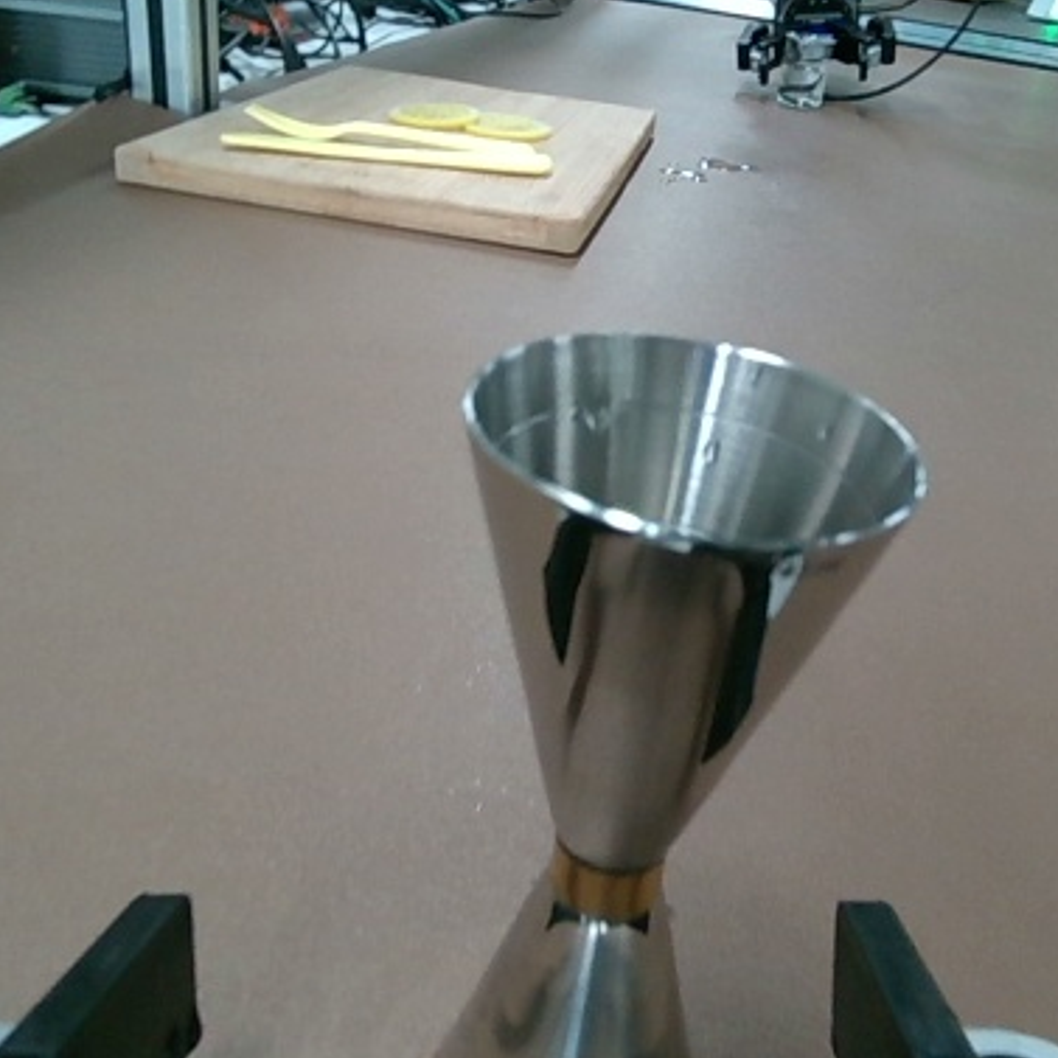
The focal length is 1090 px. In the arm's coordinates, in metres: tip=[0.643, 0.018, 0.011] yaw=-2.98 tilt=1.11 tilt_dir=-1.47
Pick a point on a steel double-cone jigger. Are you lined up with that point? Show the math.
Steel double-cone jigger: at (669, 663)
Where the gripper would land if lowered vertically: (519, 919)
Gap right in the picture ~ 0.011 m
Gap up in the picture ~ -0.021 m (as if seen from straight overhead; perspective puts the point's pixel above the landing spot)
Picture right, in the arm's axes = (cos(yaw), sin(yaw)) = (cos(-2.98), sin(-2.98)) = (-0.987, -0.161)
Picture up, in the arm's axes = (-sin(yaw), cos(yaw)) = (0.161, -0.987)
Move = gap right * picture right + gap up * picture up = 0.011 * (-0.987, -0.161) + (-0.021) * (0.161, -0.987) = (-0.014, 0.019) m
Target = tip + move = (0.643, 0.018) + (-0.014, 0.019) = (0.629, 0.037) m
Length of the move = sqrt((-0.014)**2 + 0.019**2) = 0.024 m
Lined up (within 0.02 m)? 0.024 >= 0.02, so no
